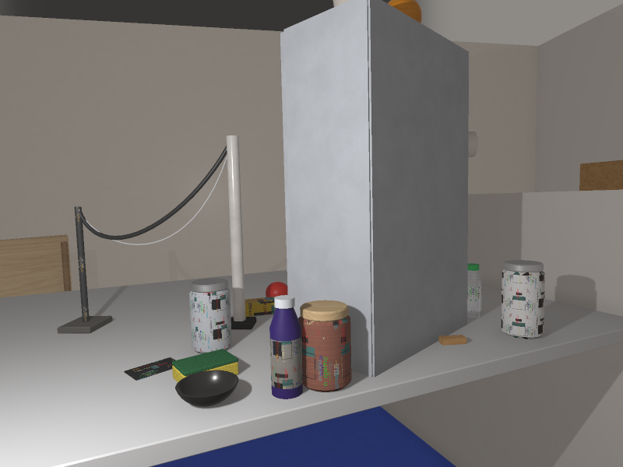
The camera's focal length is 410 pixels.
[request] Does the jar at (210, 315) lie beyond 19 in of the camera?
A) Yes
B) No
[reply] A) Yes
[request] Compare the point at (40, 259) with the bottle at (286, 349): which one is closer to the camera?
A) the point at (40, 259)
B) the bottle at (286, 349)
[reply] B) the bottle at (286, 349)
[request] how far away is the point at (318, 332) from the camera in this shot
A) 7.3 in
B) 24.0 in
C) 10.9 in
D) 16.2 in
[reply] B) 24.0 in
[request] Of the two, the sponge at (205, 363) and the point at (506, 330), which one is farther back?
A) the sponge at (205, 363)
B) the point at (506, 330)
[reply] B) the point at (506, 330)
